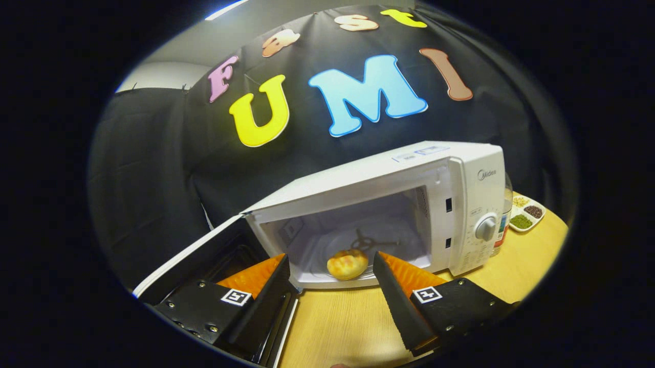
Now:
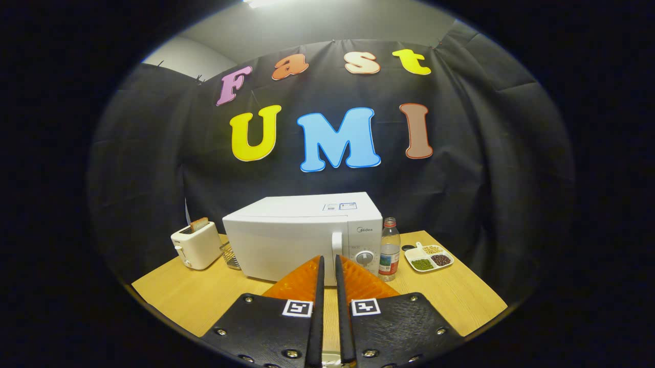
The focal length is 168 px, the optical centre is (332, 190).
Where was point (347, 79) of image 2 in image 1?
[349, 36]
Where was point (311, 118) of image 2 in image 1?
[325, 76]
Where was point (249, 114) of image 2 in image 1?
[249, 95]
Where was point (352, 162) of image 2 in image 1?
[395, 112]
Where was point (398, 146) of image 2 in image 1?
[437, 89]
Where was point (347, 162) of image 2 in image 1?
[388, 112]
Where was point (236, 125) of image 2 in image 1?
[237, 111]
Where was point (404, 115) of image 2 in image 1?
[428, 59]
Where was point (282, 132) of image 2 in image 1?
[293, 102]
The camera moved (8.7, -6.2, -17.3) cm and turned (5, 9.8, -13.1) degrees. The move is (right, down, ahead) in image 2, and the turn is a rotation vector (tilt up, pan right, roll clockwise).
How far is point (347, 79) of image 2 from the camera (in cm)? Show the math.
Same point in image 1: (349, 36)
Lens distortion: too large to triangulate
Estimated depth ≈ 63.8 cm
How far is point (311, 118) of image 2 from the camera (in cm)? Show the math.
Same point in image 1: (325, 76)
Lens distortion: too large to triangulate
Estimated depth ≈ 68.5 cm
